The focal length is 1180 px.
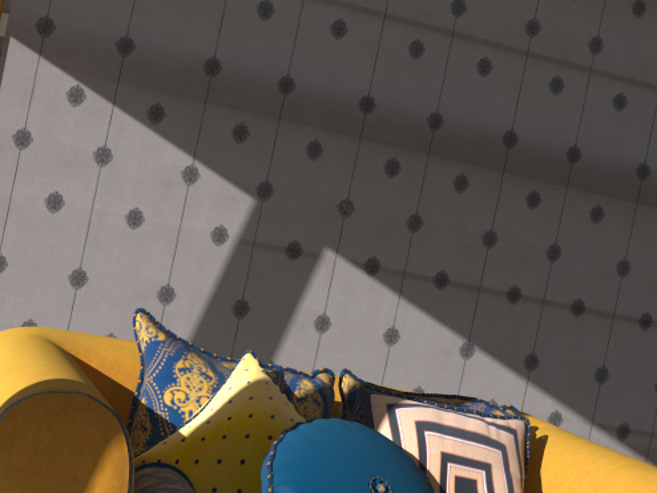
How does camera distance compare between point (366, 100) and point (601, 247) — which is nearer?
point (366, 100)

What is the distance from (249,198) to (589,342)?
1.66 meters

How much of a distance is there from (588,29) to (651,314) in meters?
1.27

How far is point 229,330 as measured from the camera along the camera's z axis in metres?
4.64

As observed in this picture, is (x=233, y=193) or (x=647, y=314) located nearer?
(x=233, y=193)

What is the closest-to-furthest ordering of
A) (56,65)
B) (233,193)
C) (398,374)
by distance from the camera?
(56,65), (233,193), (398,374)

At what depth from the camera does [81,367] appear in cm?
310

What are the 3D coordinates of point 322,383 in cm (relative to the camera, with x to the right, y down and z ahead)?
(-2, 36, 313)

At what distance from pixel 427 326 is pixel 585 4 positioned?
1.52 meters

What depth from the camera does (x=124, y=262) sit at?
4475 mm

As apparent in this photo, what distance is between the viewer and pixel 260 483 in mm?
2814

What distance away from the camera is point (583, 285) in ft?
17.1

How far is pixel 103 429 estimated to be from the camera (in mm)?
2337

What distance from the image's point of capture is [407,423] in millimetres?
3038

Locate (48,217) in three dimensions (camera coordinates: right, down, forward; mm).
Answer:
(-1052, -110, 4362)

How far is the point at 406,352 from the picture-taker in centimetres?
492

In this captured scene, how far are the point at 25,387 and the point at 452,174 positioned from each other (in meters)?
2.87

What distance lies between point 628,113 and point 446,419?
2.55 metres

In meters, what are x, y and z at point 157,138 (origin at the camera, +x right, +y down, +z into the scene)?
(-0.66, -0.41, 4.49)

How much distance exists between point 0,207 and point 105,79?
627 mm

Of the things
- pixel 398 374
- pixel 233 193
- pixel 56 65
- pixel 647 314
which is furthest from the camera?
pixel 647 314

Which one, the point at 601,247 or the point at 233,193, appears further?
the point at 601,247

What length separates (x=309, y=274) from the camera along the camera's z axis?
475cm
